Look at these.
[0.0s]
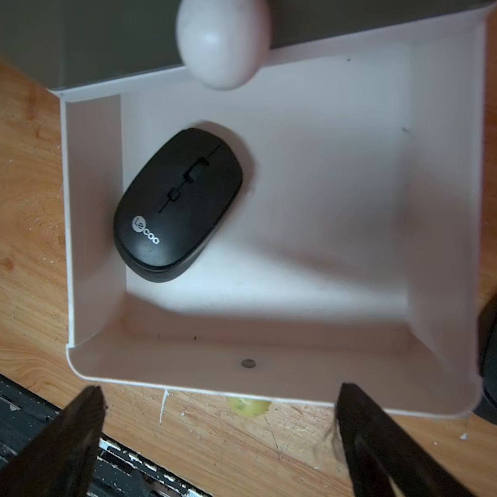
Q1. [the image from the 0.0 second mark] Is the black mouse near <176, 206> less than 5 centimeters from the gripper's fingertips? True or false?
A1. false

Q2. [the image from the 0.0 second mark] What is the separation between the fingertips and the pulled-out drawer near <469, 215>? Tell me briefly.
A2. It's 12.8 centimeters.

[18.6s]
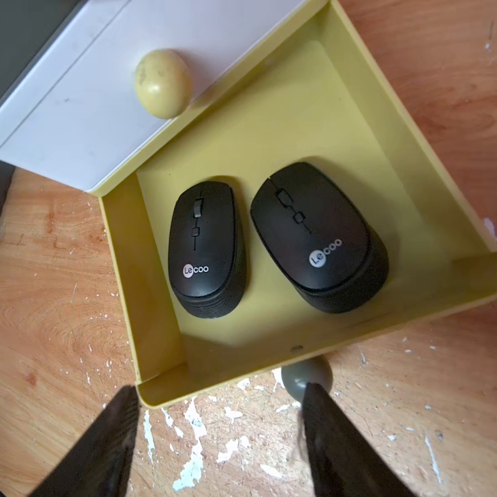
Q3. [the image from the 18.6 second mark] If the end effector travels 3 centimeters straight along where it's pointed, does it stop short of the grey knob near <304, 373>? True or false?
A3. true

